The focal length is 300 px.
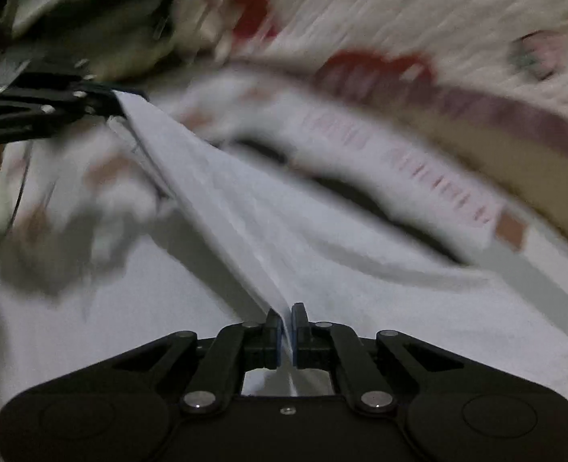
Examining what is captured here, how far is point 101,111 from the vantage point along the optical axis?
0.199 meters

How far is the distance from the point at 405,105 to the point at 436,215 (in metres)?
0.198

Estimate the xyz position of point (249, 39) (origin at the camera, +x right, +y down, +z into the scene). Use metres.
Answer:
(-0.072, -0.398, 0.529)

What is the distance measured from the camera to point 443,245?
266 millimetres

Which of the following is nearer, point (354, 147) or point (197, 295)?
point (197, 295)

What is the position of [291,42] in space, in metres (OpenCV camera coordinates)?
(0.012, -0.340, 0.465)

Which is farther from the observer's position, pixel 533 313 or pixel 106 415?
pixel 533 313

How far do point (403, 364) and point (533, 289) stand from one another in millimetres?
290

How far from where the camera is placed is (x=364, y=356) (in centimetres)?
7.3

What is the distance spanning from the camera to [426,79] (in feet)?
1.124

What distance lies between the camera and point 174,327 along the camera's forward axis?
7.93 inches

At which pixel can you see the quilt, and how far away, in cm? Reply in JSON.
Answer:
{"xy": [470, 18], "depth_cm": 24.4}

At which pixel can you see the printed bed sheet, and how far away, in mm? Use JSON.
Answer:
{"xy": [430, 175], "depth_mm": 335}

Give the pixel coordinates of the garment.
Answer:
(225, 206)

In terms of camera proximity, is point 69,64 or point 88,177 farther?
point 88,177

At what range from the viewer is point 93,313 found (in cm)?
20.1

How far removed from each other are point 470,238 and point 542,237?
0.456 ft

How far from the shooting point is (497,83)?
0.270m

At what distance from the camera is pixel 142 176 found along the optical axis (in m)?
0.311

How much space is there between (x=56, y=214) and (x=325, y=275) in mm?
295
